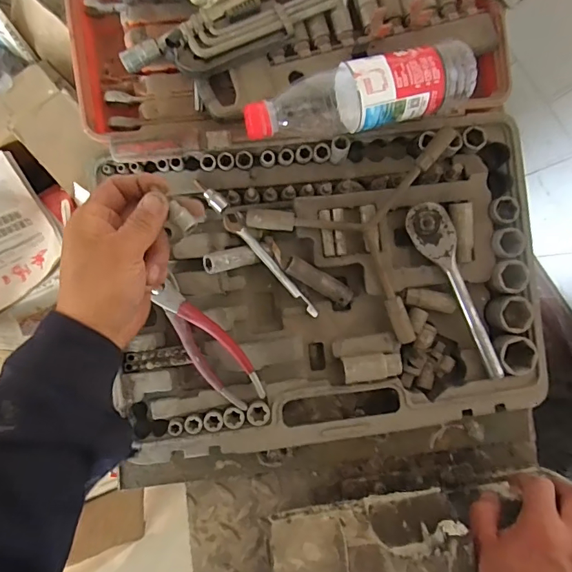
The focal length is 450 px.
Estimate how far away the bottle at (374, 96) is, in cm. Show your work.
Opposite edges: (243, 118), (477, 71)
Real size parallel to the image plane ≈ 23.5 cm
Apparent size = √((477 − 243)² + (118 − 71)²) = 239 px
Distance from the camera = focal length × real size ÷ apparent size = 450 × 23.5 ÷ 239 = 44.2 cm
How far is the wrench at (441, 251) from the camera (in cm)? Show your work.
Opposite edges: (412, 207), (504, 376)
Real size parallel to the image plane ≈ 20.3 cm
Apparent size = √((504 − 412)² + (376 − 207)²) = 192 px
Distance from the camera = focal length × real size ÷ apparent size = 450 × 20.3 ÷ 192 = 47.6 cm
